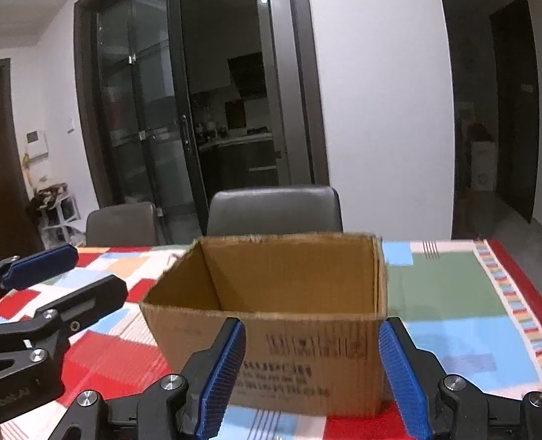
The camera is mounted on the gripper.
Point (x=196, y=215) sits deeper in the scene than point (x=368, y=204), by 0.5 meters.
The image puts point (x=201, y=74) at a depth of 3.5 meters.
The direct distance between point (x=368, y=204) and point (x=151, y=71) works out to 1.4 meters.
